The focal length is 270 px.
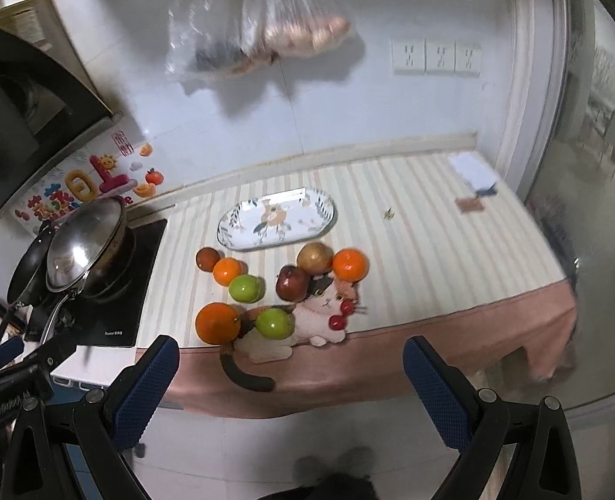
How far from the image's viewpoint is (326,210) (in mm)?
610

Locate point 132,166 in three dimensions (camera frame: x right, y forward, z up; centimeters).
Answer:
(-51.4, 65.2, 25.4)

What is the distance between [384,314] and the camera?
458mm

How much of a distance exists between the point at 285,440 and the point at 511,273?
1.068 meters

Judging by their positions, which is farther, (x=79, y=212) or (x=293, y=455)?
(x=293, y=455)

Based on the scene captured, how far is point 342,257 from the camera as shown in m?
0.492

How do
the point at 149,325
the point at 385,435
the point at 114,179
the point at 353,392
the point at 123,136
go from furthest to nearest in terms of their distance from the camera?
the point at 385,435, the point at 114,179, the point at 123,136, the point at 149,325, the point at 353,392

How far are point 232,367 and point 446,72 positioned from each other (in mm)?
847

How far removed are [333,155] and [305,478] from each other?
1235 millimetres

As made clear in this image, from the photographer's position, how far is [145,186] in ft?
2.349

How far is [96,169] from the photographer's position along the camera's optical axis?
2.032 feet

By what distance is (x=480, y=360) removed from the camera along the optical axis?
42.0cm

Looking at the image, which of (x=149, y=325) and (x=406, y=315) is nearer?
(x=406, y=315)

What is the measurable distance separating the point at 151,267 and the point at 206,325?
0.321m

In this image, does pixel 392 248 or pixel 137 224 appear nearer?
pixel 392 248

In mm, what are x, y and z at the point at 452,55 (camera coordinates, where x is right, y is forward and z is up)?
(376, 477, 495)

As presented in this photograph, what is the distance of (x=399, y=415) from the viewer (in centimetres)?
95.1

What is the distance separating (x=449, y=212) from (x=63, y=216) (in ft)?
4.221

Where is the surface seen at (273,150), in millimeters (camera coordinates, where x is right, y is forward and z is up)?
(-90, 699, 273)

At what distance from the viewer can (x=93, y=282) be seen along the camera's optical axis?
506 mm

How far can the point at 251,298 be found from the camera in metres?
0.499

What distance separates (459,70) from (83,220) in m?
1.062

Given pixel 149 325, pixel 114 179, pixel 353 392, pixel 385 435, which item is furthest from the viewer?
pixel 385 435
